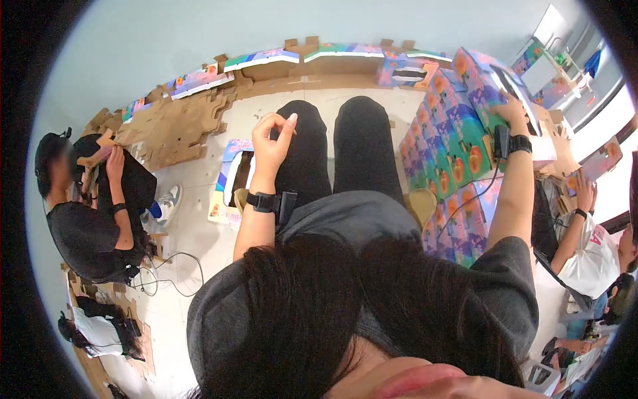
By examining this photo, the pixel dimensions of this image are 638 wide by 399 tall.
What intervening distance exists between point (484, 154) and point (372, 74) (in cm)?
103.0

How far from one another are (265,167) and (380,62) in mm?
1133

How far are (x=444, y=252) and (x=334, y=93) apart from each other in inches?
44.02

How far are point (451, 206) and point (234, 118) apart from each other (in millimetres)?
1284

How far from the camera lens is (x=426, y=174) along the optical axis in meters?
0.812

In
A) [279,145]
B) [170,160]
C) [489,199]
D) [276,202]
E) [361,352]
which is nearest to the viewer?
[361,352]

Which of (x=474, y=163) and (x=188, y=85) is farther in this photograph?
(x=188, y=85)

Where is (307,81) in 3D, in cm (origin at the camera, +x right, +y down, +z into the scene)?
(-19.0, -79.6, 123.5)

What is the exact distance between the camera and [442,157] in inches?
26.47

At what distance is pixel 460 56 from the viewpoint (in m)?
0.415

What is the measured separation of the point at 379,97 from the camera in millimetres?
1242

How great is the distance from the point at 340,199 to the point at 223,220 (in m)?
0.556

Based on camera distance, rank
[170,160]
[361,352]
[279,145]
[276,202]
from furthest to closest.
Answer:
1. [170,160]
2. [276,202]
3. [279,145]
4. [361,352]

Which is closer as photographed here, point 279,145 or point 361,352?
point 361,352

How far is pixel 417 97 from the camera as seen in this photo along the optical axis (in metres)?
1.213

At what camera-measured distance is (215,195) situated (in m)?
0.757

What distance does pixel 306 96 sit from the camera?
3.964 feet

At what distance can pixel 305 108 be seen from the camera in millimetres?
463

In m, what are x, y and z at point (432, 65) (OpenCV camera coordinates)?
(0.635, -0.868, 1.020)

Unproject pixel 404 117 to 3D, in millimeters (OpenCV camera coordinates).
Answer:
(463, -536, 1232)

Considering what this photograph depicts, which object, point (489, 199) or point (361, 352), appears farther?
point (489, 199)

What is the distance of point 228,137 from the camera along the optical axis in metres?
1.080

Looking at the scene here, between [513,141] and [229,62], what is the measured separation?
1.439 metres
